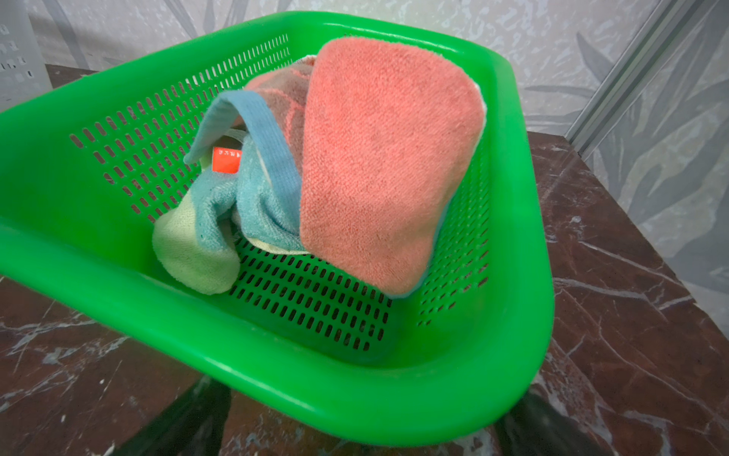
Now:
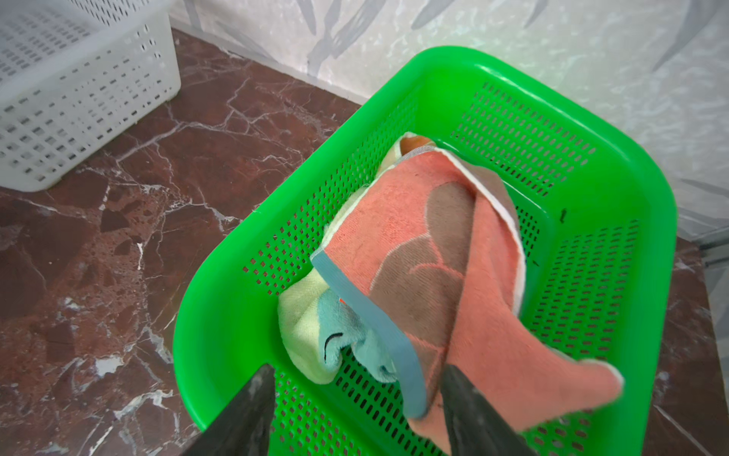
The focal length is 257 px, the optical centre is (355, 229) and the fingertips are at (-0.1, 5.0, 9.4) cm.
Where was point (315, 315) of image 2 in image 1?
[189, 201]
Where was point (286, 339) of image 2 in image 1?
[158, 246]
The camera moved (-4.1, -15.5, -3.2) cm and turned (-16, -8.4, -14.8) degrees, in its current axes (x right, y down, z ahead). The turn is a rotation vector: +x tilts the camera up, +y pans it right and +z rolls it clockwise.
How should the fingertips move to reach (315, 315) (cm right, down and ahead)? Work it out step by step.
Match in image 1: (189, 201)
Lens distortion: small
With the camera's turn undone = (189, 201) rotated by (16, 8.4, 14.8) degrees = (247, 91)
Parallax in y = 91 - 315 = -224 px
Pixels from centre = 91 - 229 = -138 px
Depth = (focal length * move down - pixels from centre * move ahead) / parallax = (257 * (-15.5) - (-138) * (-3.2)) / (-224) = (-3983.5 - 441.6) / (-224) = -4425.1 / (-224) = 19.8 cm
Right of the camera: about -3.0 cm
Down from the camera: about 6.1 cm
From the fingertips = (right, down, depth) - fingertips = (-3.0, 6.1, 19.8) - (-0.1, 5.0, 9.4) = (-2.9, 1.1, 10.4) cm
Between the fingers? no
